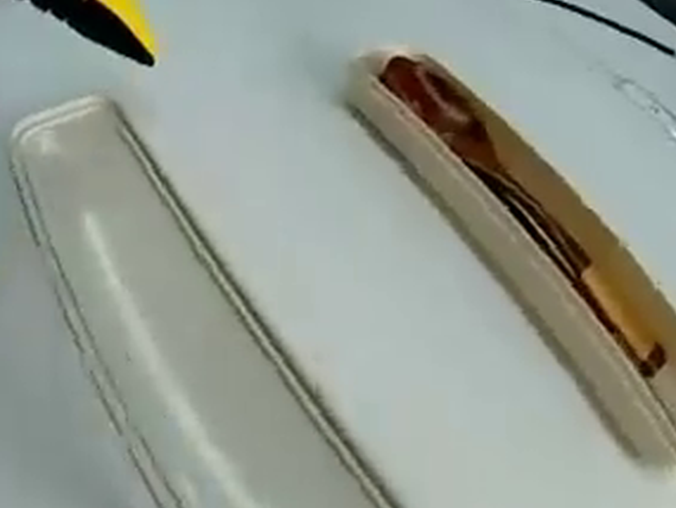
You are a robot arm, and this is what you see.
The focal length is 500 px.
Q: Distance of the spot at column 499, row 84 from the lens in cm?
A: 30.9cm
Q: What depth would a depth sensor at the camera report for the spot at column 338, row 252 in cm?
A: 18.6cm
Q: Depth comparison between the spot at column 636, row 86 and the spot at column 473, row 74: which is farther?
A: The spot at column 636, row 86
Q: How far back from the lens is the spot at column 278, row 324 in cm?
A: 16.3cm
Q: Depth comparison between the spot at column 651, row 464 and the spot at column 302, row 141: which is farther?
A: The spot at column 302, row 141
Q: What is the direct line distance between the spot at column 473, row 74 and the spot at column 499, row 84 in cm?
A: 1.9cm
